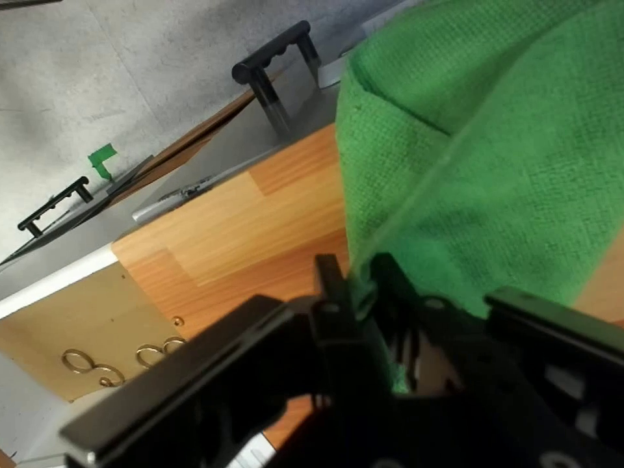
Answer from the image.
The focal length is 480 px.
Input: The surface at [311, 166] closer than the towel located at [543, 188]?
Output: no
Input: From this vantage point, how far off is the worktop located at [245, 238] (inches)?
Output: 10.0
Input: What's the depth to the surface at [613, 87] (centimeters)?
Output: 15.8
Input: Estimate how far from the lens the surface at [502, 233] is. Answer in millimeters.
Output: 176
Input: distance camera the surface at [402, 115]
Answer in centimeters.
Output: 17.0
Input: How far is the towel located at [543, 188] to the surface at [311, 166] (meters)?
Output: 0.097
